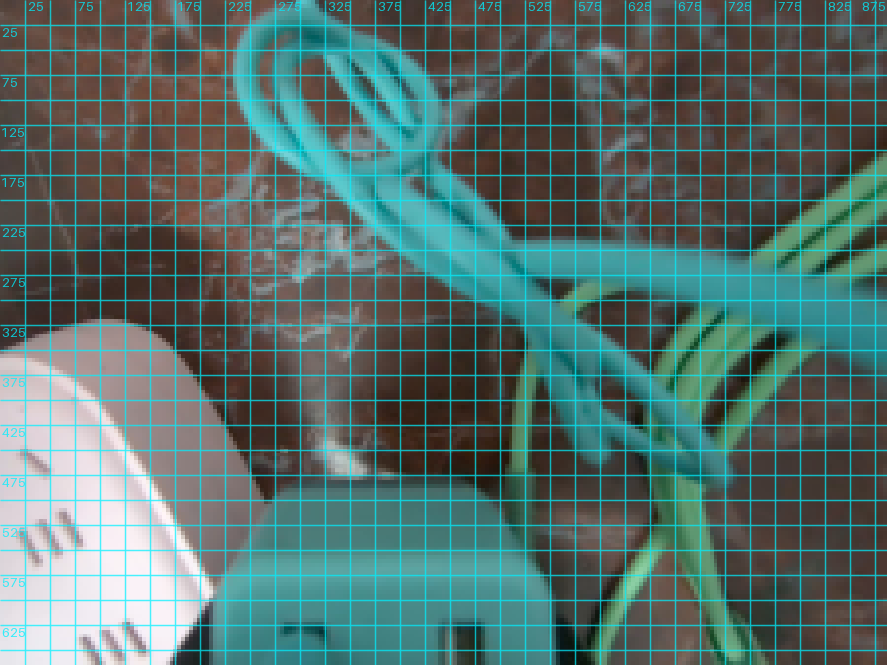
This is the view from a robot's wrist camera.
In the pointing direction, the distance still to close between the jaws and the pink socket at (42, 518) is 1.0 cm.
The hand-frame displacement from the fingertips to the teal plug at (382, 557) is 0.2 cm right, 3.4 cm up and 2.2 cm back.
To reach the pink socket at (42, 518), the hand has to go left.
